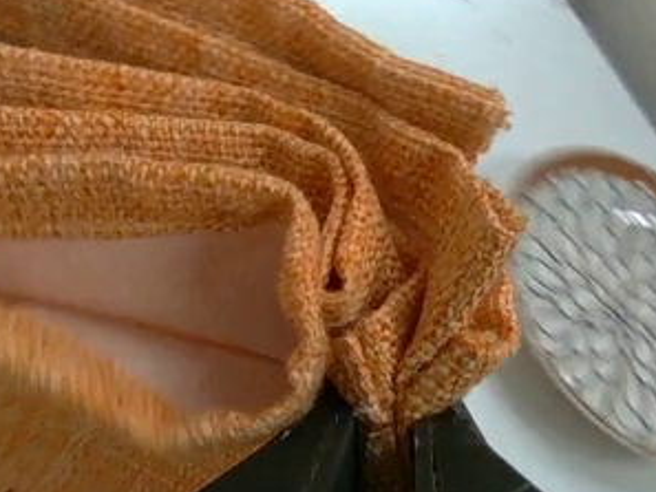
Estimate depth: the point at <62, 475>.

15.0 cm

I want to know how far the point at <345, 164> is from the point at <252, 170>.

1.6 cm

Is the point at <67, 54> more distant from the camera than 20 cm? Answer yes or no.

no

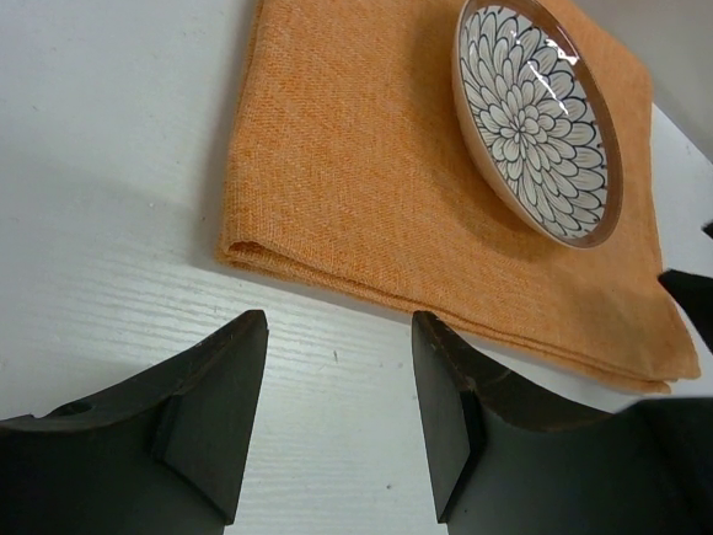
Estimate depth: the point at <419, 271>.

26.4 cm

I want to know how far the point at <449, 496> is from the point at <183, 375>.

5.8 cm

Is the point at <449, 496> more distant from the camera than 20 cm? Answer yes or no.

no

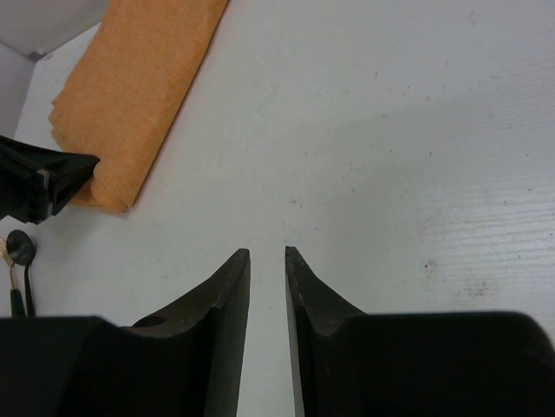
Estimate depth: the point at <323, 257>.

26.2 cm

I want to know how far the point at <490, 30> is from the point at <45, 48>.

80.2 cm

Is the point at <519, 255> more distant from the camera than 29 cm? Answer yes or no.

no

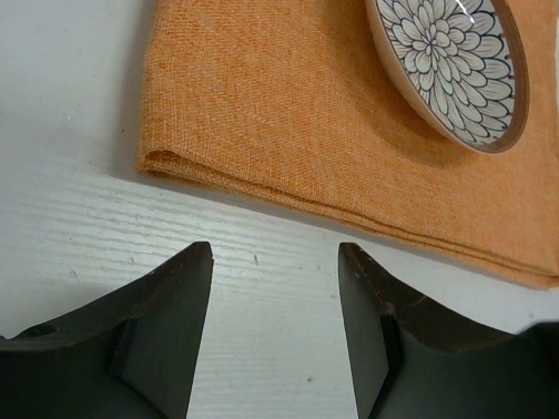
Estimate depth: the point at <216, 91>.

21.8 cm

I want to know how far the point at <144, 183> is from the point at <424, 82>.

23.2 cm

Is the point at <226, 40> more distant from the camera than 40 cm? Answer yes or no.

no

